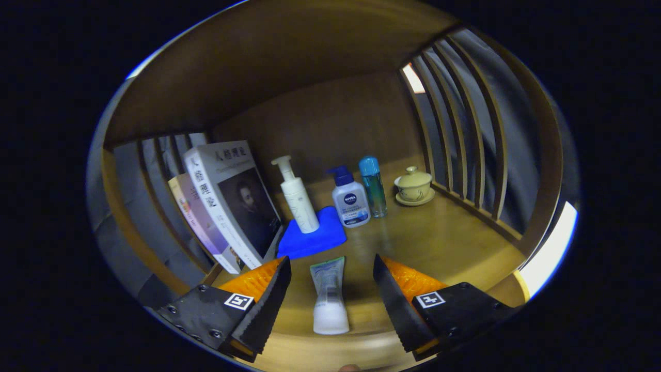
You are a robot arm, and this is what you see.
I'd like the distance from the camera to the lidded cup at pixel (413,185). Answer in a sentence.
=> It's about 305 millimetres away.
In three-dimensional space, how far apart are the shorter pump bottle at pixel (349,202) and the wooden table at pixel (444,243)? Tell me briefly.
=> 182 millimetres
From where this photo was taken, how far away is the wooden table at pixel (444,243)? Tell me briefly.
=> 204 millimetres, roughly.
